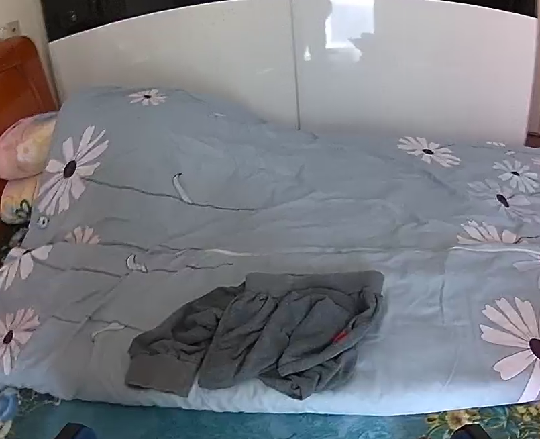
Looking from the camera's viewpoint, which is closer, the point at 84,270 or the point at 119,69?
the point at 84,270

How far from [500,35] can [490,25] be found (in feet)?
0.17

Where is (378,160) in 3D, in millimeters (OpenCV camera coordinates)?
(298, -172, 1114)

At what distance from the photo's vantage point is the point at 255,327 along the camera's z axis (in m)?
0.57

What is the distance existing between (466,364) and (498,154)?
0.84 metres

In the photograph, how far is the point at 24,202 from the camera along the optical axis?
1.05m

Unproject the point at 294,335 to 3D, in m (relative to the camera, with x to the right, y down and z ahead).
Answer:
(0.036, 0.165, 0.569)

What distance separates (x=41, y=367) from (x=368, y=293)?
0.55 metres

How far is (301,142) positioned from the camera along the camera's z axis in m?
1.21

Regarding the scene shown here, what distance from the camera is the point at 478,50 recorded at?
1.27 metres

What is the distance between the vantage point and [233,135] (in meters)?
1.14

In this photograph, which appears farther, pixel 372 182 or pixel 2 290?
pixel 372 182

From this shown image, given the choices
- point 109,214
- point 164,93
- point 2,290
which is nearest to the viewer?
point 2,290

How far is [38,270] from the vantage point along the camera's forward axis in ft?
2.59

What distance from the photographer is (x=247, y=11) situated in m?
1.38

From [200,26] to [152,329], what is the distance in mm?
1239

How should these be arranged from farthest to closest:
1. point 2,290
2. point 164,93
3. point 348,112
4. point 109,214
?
1. point 348,112
2. point 164,93
3. point 109,214
4. point 2,290

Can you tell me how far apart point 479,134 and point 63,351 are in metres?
1.51

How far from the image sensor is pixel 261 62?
146.8cm

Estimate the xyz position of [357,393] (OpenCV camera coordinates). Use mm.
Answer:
(123, 237, 523)

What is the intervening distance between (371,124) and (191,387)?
123.5cm

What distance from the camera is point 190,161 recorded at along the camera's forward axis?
1024mm

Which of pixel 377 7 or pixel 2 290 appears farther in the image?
pixel 377 7
